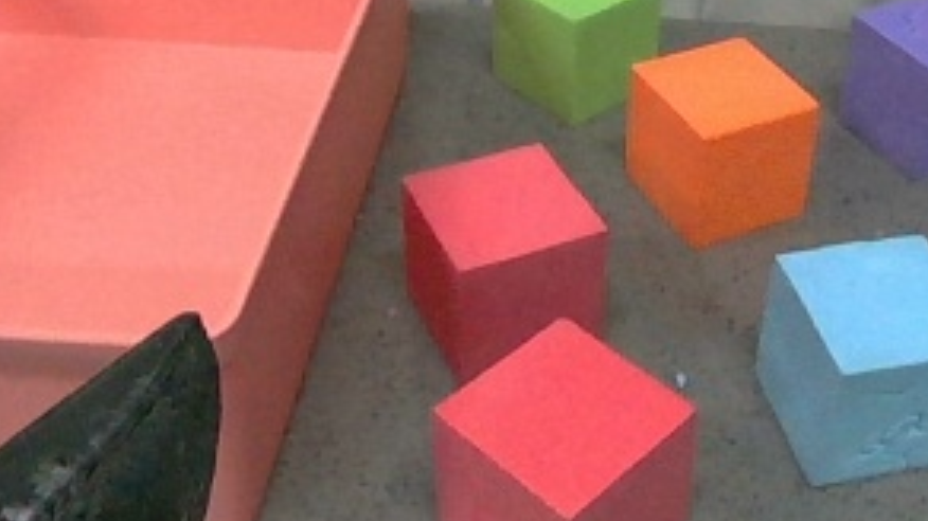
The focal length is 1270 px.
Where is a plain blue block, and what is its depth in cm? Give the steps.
Location: (872, 344)
Endpoints: (856, 241), (896, 469)
Size in pixels = √((896 - 856)² + (469 - 241)²) = 231 px
Actual size ≈ 8.2 cm
Distance from the camera = focal length · actual size / size in pixels = 1270 · 8.2 / 231 = 45.1 cm
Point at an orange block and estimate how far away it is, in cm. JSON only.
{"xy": [726, 131], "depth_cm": 52.6}
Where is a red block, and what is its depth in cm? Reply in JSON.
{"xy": [564, 455], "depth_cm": 37.9}
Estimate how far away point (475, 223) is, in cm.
46.6
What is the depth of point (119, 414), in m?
0.084
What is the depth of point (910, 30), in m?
0.601
